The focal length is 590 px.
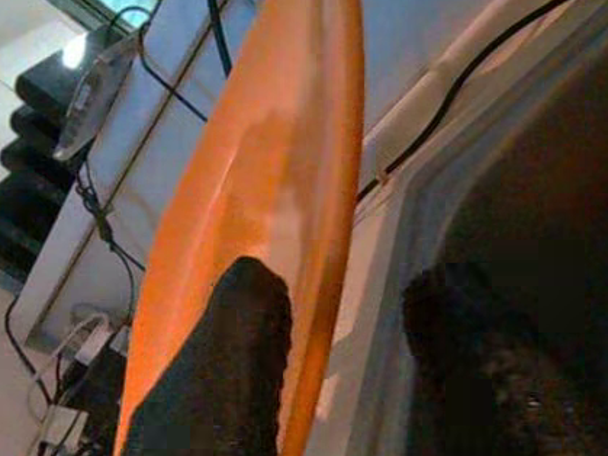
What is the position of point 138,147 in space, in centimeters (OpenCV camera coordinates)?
(-16.1, -7.9, 56.7)

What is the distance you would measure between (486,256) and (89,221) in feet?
1.503

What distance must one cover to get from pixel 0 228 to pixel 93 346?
8.88 inches

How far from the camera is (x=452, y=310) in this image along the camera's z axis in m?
0.083

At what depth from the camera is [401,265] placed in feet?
1.236

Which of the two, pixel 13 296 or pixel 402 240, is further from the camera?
pixel 13 296

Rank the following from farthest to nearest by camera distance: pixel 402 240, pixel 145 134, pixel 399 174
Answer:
1. pixel 145 134
2. pixel 399 174
3. pixel 402 240

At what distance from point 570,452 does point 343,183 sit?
53 millimetres

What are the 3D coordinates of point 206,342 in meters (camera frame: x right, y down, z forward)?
(-0.012, 0.014, 0.074)

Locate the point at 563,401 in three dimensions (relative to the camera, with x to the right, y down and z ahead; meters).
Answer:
(0.029, 0.019, 0.064)

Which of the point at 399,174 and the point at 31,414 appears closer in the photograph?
the point at 399,174

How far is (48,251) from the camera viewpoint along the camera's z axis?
0.711m

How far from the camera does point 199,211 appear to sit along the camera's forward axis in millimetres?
266

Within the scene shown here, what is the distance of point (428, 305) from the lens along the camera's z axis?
0.292ft

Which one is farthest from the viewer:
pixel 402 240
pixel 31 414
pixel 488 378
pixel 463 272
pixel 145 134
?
pixel 31 414

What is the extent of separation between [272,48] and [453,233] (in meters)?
0.193

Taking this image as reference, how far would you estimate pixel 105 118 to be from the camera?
1.781 feet

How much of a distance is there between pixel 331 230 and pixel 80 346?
29.37 inches

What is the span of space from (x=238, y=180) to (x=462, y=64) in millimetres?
274

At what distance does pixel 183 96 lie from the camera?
511 millimetres

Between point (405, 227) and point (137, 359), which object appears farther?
point (405, 227)

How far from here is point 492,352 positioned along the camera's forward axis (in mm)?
71

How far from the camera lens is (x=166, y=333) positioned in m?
0.266
